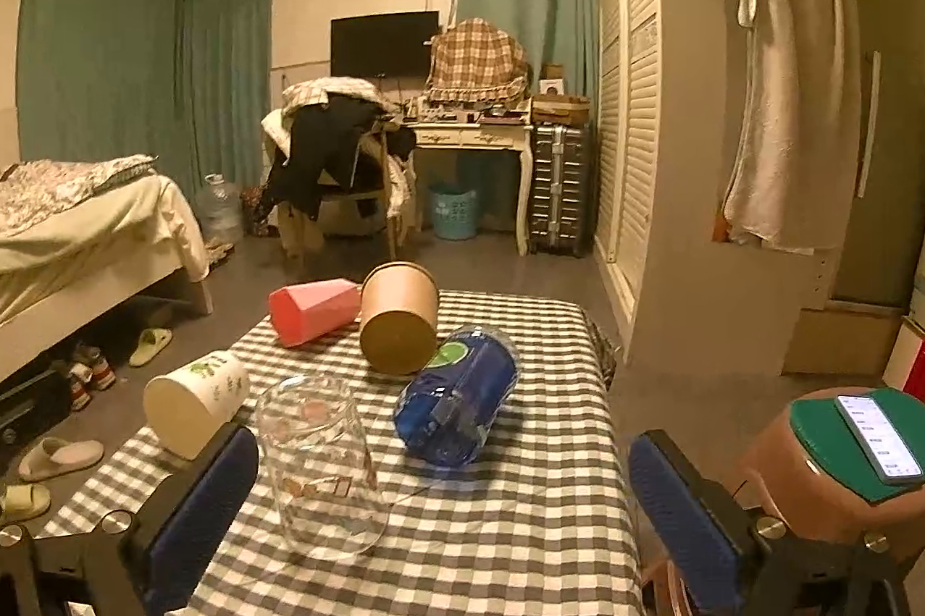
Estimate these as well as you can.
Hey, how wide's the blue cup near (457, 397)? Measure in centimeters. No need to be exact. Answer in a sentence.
A gripper closing on the blue cup near (457, 397) needs an opening of about 6 centimeters.

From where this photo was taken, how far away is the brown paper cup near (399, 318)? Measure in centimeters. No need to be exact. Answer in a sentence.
The brown paper cup near (399, 318) lies at roughly 40 centimeters from the camera.

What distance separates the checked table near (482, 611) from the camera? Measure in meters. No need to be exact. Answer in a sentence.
The distance from the camera to the checked table near (482, 611) is 0.20 meters.

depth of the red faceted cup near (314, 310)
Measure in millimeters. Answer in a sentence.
The camera sees the red faceted cup near (314, 310) at a depth of 460 millimeters.

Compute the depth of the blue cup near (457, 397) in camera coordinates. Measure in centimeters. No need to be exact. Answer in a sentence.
The distance between the lens and the blue cup near (457, 397) is 29 centimeters.

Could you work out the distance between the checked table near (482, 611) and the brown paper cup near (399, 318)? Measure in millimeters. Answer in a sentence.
Between the checked table near (482, 611) and the brown paper cup near (399, 318), the distance is 263 millimeters.

